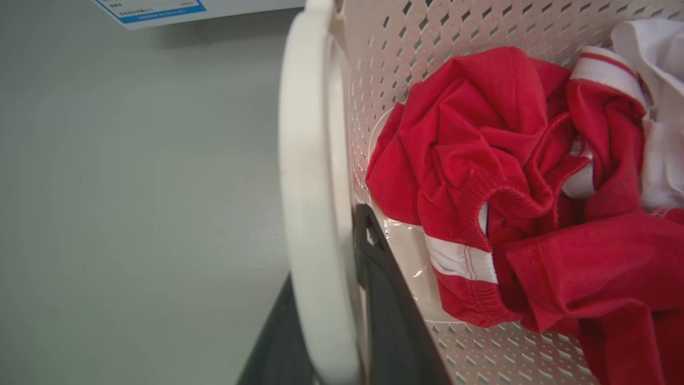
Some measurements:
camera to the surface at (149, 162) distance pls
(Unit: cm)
Approx. 25.1 centimetres.
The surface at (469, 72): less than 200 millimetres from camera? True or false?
True.
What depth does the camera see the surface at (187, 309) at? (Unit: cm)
Approx. 23.7 centimetres.
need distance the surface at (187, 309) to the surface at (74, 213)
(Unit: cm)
Approx. 15.7 centimetres.
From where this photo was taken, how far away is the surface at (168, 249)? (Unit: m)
Approx. 0.243 metres.
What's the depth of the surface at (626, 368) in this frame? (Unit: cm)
Approx. 11.1 centimetres.
